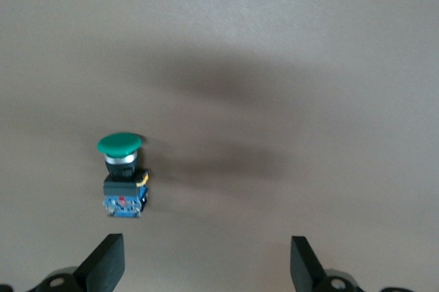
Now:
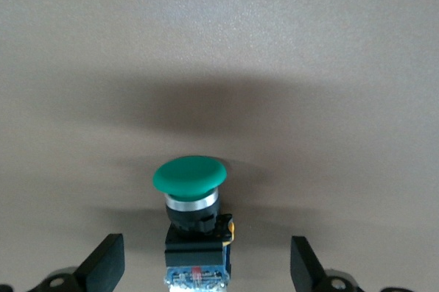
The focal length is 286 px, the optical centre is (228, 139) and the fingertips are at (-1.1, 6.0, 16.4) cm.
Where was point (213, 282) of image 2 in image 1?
[132, 207]
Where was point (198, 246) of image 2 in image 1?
[122, 184]
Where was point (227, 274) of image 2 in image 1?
[139, 202]
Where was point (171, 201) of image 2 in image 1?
[107, 158]
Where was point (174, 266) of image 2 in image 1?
[108, 195]
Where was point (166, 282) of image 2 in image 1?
[104, 204]
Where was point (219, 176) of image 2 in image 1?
[136, 145]
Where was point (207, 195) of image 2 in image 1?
[127, 155]
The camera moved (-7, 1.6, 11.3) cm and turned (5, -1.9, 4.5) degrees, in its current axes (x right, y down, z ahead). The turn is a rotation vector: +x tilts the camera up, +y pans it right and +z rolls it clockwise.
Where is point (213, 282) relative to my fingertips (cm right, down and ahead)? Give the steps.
In image 1: (132, 207)
Lens distortion: small
With the camera's turn undone = (132, 207) rotated by (-5, 1.9, -4.5) degrees = (147, 240)
Disparity in x = 147 - 213 = -66 px
Pixels from centre = 147 - 228 = -81 px
Depth = (focal length × move right - pixels from centre × move ahead) / disparity = (286 × (-7) - (-81) × 11.3) / (-66) = (-2002 - (-915.3)) / (-66) = -1086.7 / (-66) = 16.5 cm
Right of the camera = (x - centre x) × depth / focal length = (213 - 228) × 16.5 / 286 = -0.9 cm
Down from the camera = (y - centre y) × depth / focal length = (282 - 139) × 16.5 / 286 = 8.2 cm
Offset = (right, down, depth) - fingertips = (-0.9, 8.2, 16.5) - (-1.1, 6.0, 16.4) = (0.2, 2.2, 0.1) cm
Between the fingers? no
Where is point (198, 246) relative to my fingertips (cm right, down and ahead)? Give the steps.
In image 1: (122, 184)
Lens distortion: small
With the camera's turn undone = (122, 184) rotated by (-5, 1.9, -4.5) degrees = (136, 217)
Disparity in x = 136 - 198 = -62 px
Pixels from centre = 136 - 228 = -92 px
Depth = (focal length × move right - pixels from centre × move ahead) / disparity = (286 × (-7) - (-92) × 11.3) / (-62) = (-2002 - (-1039.6)) / (-62) = -962.4 / (-62) = 15.5 cm
Right of the camera = (x - centre x) × depth / focal length = (198 - 228) × 15.5 / 286 = -1.6 cm
Down from the camera = (y - centre y) × depth / focal length = (246 - 139) × 15.5 / 286 = 5.8 cm
Offset = (right, down, depth) - fingertips = (-1.6, 5.8, 15.5) - (-1.1, 6.0, 16.4) = (-0.5, -0.2, -0.9) cm
Between the fingers? yes
